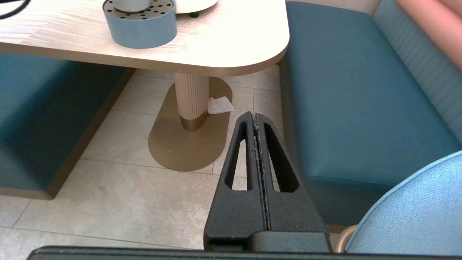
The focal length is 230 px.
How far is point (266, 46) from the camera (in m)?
0.438
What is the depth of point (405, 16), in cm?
100.7
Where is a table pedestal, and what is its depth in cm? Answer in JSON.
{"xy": [186, 141], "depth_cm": 113.9}
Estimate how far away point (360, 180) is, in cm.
61.6
